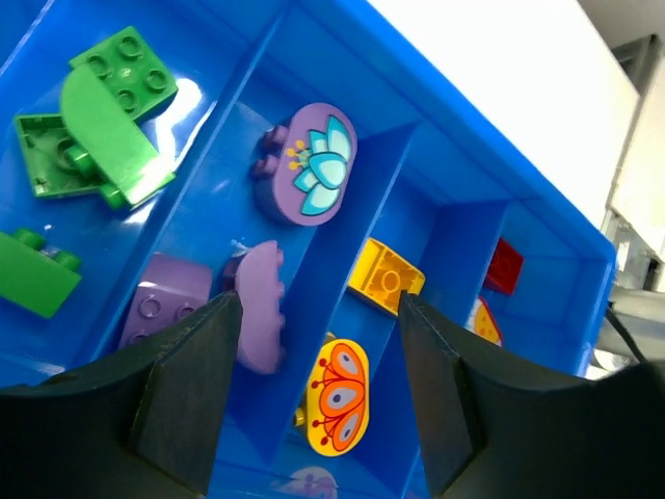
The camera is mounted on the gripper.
By my estimate, the surface at (x=260, y=339) is 192 mm from the camera.
Between the surface at (x=603, y=279) and the surface at (x=239, y=99), the one lying at greater depth is the surface at (x=603, y=279).
The distance separating the surface at (x=603, y=279) and the surface at (x=260, y=339) is roughly 222 mm.
